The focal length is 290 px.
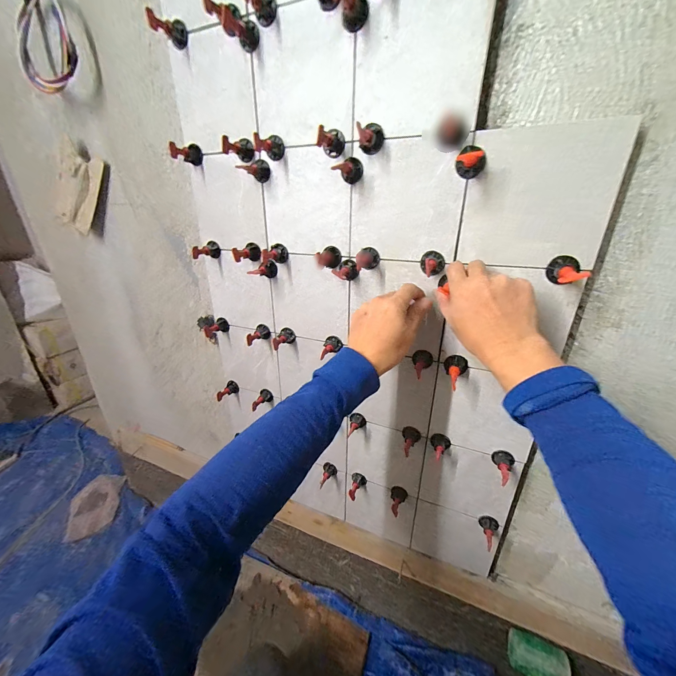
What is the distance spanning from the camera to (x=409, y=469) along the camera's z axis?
21.65 inches

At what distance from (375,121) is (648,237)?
34.4 centimetres

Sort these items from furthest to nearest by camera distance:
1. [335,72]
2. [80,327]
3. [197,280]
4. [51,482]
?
[51,482] → [80,327] → [197,280] → [335,72]

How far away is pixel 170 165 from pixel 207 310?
278mm

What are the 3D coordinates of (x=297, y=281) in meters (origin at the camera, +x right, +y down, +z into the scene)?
(-0.068, -0.097, 0.495)

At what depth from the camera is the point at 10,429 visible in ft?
4.64

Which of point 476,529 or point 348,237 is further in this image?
point 476,529

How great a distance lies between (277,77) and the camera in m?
0.40

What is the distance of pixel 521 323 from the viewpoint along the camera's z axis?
0.985 ft

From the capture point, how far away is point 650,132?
0.973 ft

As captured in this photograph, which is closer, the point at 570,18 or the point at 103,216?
the point at 570,18

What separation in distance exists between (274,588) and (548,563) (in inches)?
29.31

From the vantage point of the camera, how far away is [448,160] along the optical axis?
0.35m

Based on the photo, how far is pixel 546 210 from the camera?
340 millimetres

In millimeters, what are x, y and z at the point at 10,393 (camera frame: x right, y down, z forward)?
(-1644, 278, 1459)

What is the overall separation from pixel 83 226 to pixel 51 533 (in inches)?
42.11

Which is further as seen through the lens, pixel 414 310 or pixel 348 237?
pixel 348 237

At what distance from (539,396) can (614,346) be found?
214 mm

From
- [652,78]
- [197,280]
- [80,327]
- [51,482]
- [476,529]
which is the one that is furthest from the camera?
[51,482]

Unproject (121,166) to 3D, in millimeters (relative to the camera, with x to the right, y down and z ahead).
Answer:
(-439, -347, 590)

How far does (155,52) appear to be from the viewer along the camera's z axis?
0.47 meters

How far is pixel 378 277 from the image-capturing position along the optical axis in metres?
0.44

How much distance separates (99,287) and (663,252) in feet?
3.56
